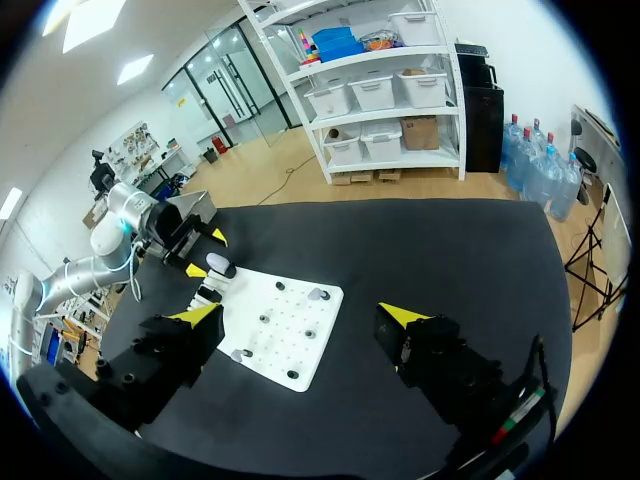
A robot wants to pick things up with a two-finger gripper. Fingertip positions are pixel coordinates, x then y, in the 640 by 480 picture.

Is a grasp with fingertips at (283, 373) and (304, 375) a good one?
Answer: No

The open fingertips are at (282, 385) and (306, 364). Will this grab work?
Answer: Yes

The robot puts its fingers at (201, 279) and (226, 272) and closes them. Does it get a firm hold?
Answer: No

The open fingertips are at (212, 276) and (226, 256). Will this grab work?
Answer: Yes

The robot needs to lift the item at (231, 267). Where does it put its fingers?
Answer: [[217, 278], [229, 258]]

